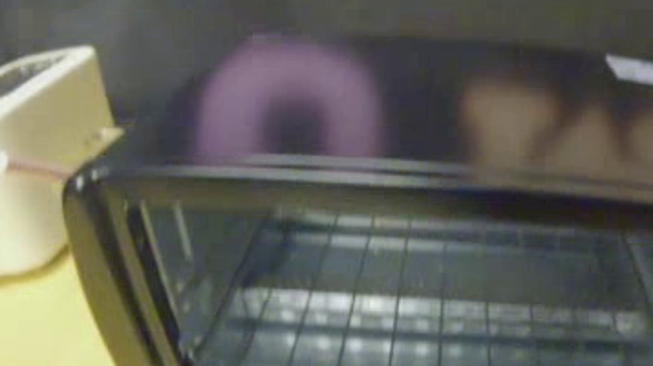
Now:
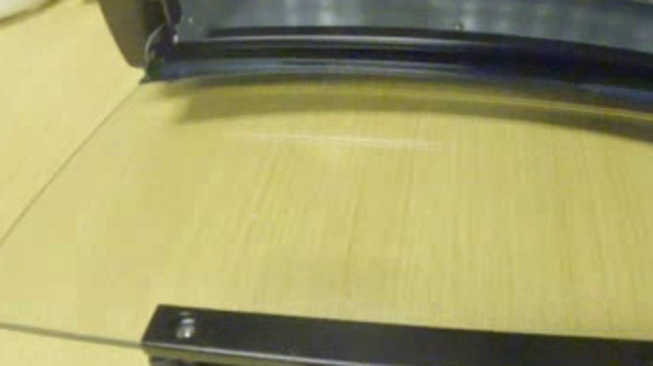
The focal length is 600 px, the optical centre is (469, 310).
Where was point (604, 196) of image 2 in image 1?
out of view
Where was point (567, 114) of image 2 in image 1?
out of view
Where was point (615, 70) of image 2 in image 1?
out of view
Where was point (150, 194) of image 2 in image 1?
out of view
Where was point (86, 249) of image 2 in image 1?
out of view
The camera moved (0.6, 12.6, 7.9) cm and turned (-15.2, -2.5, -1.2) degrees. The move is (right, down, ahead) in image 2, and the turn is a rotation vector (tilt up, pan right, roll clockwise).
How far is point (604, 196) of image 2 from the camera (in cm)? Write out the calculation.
Match in image 1: out of view, so can't triangulate
Estimated depth ~ 24.0 cm
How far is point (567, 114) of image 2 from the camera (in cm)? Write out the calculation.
Match in image 1: out of view, so can't triangulate
Estimated depth ~ 26.6 cm
